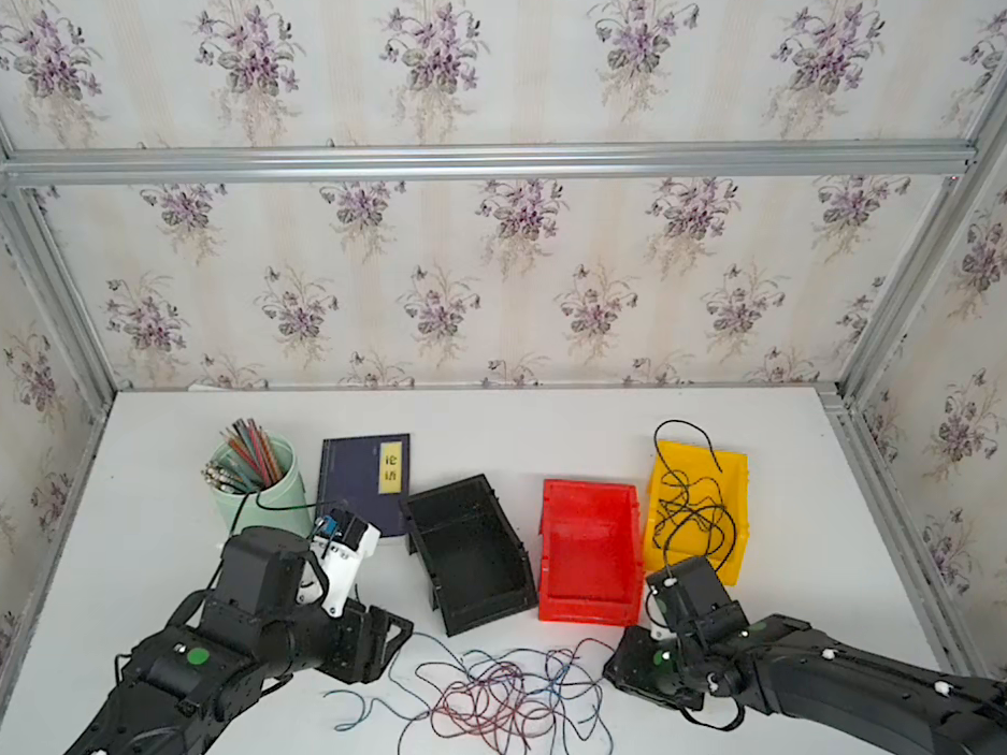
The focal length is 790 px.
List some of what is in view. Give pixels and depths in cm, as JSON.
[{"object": "coloured pencils bundle", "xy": [245, 458], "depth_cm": 97.8}]
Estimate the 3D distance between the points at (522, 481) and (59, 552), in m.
0.64
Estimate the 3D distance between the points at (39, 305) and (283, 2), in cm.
53.7
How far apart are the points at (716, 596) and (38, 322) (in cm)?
95.3
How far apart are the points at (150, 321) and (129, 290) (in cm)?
5.8
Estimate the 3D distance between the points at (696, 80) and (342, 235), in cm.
48.7
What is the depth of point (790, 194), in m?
1.04
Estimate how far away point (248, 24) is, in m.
0.87
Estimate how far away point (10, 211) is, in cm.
98.5
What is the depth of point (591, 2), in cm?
86.9
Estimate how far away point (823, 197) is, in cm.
104.4
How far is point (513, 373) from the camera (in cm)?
125.7
